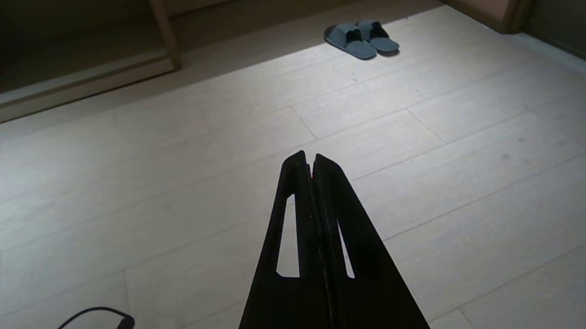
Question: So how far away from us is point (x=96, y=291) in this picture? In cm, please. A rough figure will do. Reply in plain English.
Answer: It's roughly 79 centimetres from the lens.

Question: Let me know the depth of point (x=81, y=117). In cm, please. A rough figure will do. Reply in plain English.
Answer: About 129 centimetres from the camera.

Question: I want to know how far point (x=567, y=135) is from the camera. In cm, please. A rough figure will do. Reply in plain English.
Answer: Point (x=567, y=135) sits about 102 centimetres away.

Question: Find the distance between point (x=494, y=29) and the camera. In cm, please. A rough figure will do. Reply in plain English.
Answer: Approximately 146 centimetres.

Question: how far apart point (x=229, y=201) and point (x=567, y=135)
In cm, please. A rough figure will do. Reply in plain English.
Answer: Just about 93 centimetres.

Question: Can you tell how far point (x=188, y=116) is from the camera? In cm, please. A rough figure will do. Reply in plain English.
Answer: It's 124 centimetres away.

